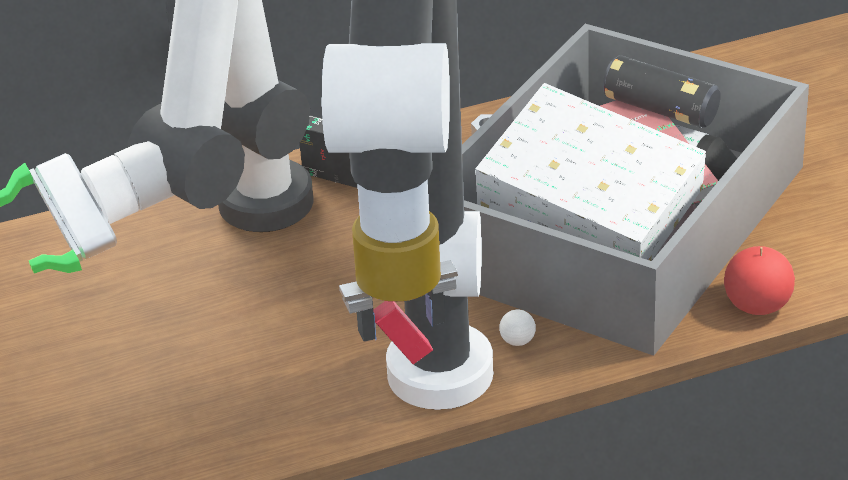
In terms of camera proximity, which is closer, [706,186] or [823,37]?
[706,186]

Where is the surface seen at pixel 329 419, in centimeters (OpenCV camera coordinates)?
(-10.1, 19.1, 219.7)

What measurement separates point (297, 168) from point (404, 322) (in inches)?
29.43

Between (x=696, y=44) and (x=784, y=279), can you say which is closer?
(x=784, y=279)

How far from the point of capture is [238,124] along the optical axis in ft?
7.821

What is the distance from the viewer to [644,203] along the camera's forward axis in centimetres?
226.8

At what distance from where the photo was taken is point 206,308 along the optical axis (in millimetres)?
2356

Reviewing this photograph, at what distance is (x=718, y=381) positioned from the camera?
3436mm

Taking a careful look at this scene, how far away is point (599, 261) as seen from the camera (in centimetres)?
221.8

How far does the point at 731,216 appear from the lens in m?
2.340

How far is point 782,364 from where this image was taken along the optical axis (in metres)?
3.462

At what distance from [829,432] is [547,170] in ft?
3.960

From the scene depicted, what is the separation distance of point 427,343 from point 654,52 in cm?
83.5

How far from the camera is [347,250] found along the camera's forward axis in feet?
7.969

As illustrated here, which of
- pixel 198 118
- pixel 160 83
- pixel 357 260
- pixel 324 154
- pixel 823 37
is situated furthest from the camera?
pixel 160 83

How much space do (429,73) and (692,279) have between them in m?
0.747

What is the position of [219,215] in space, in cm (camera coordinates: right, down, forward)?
(-24.7, -3.0, 249.6)
